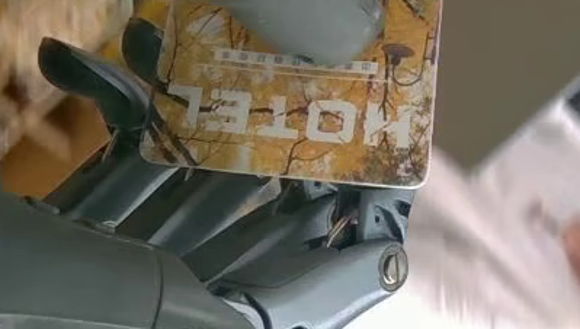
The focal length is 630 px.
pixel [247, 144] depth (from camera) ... 12 cm
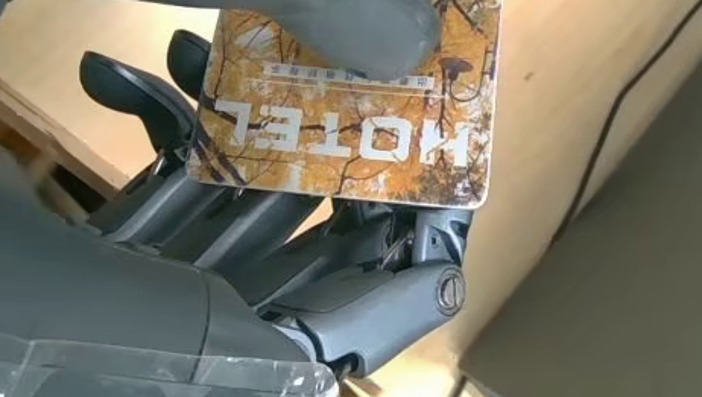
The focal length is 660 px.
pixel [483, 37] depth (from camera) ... 12 cm
